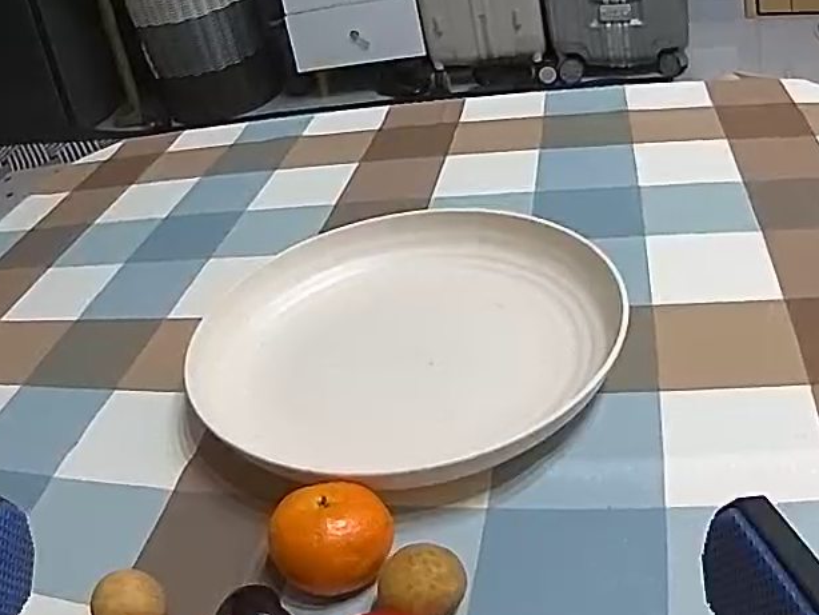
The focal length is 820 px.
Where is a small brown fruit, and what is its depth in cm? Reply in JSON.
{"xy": [422, 578], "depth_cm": 23.8}
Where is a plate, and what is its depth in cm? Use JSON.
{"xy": [407, 350], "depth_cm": 37.8}
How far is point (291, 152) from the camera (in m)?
0.642
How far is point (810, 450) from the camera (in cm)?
27.5
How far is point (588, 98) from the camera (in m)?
0.627
